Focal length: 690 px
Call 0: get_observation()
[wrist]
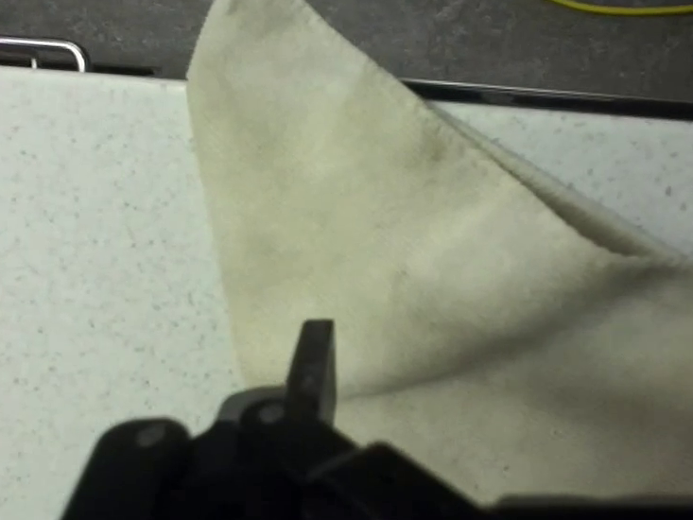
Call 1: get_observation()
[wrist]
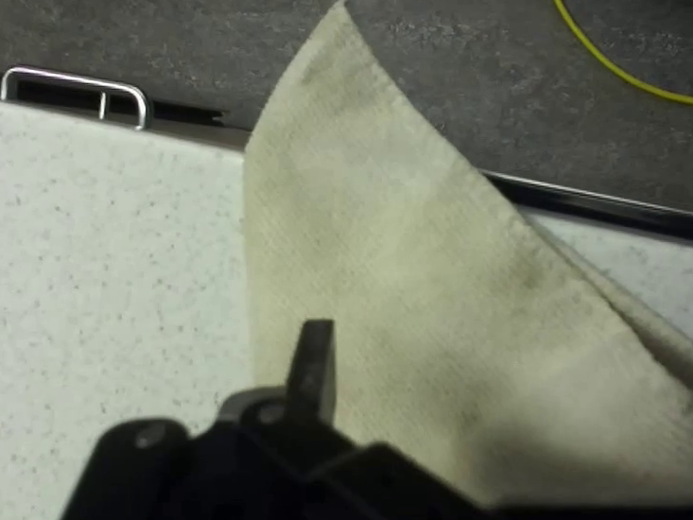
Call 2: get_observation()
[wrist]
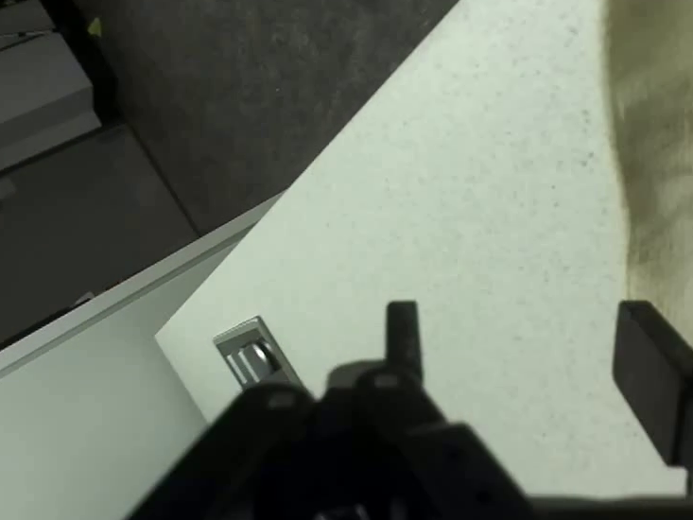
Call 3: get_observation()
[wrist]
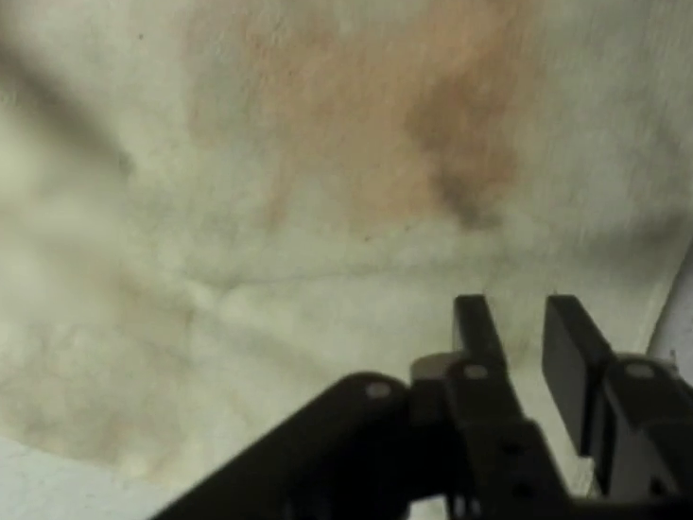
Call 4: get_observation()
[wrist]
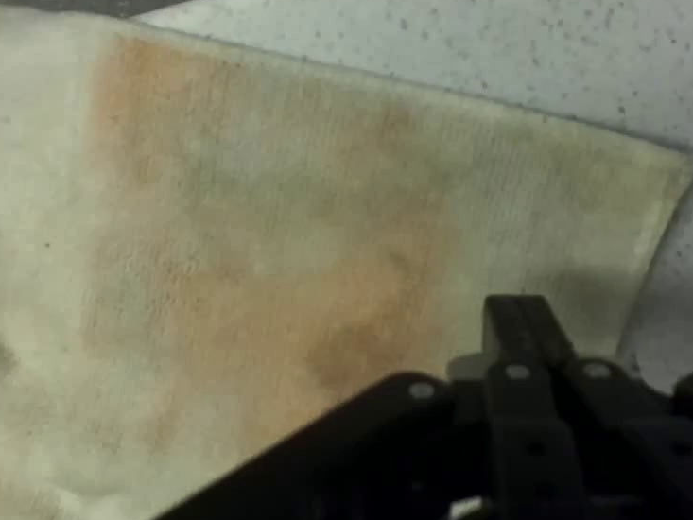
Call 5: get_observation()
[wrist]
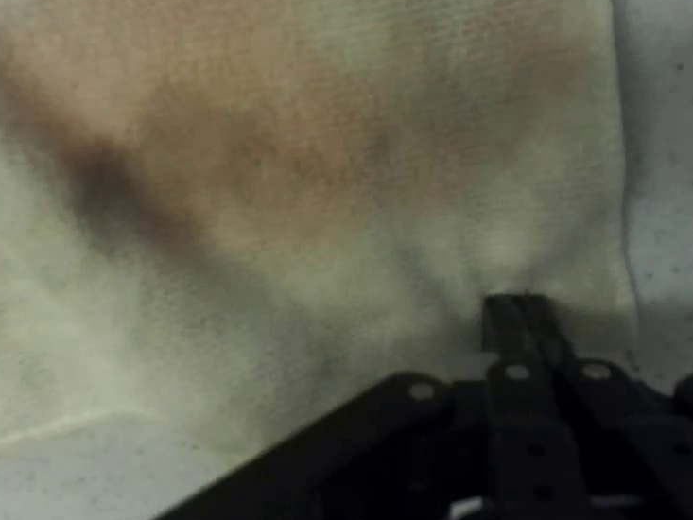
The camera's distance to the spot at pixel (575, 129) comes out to 5.6 in.
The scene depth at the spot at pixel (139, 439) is 7.0 in.
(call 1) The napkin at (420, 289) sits 7.8 in from the camera.
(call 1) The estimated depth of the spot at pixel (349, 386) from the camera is 8.3 in.
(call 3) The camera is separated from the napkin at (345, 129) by 8.4 in.
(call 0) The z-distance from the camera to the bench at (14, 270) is 11.9 in.
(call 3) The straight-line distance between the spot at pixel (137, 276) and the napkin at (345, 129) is 4.2 in.
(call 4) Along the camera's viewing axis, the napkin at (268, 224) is 8.1 in out.
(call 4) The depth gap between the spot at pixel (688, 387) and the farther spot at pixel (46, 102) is 3.3 in.
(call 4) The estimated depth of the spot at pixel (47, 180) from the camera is 8.3 in.
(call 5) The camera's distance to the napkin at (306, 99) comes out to 5.6 in.
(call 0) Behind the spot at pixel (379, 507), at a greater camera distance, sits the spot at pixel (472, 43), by 40.3 in.
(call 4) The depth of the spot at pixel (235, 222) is 8.1 in.
